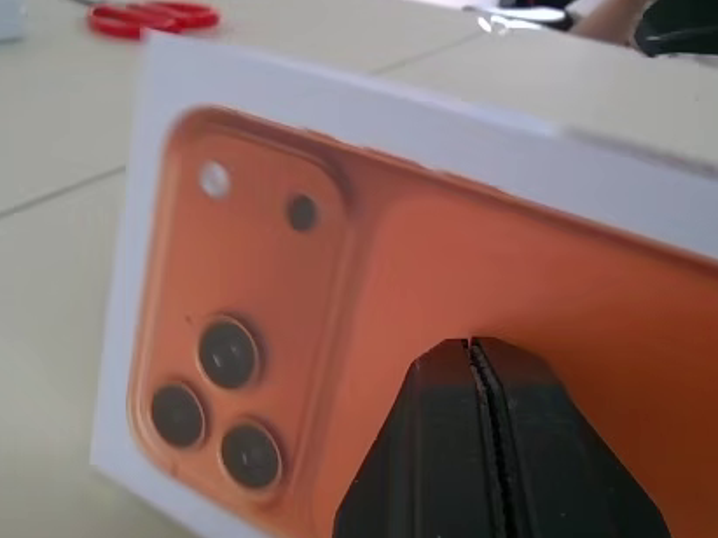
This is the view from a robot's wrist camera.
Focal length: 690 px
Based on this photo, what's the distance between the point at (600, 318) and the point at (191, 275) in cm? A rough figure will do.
8 centimetres
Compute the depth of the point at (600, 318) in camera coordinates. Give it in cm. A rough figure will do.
10 centimetres
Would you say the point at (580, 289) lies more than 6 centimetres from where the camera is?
yep
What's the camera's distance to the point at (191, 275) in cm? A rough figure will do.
14 centimetres
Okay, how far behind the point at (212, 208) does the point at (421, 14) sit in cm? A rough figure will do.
50 centimetres
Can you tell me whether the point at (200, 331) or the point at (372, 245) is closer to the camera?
the point at (372, 245)
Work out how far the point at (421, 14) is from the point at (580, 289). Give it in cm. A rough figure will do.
58 centimetres
